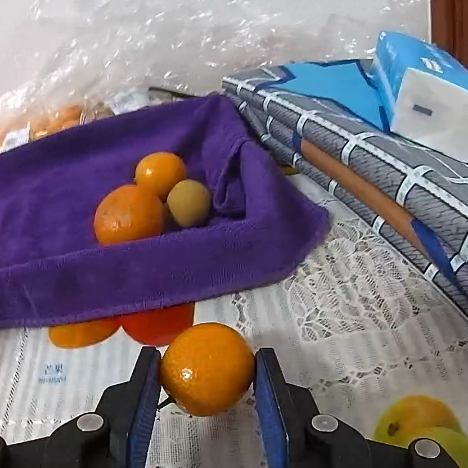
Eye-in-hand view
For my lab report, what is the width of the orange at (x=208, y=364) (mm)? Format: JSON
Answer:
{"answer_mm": 31}
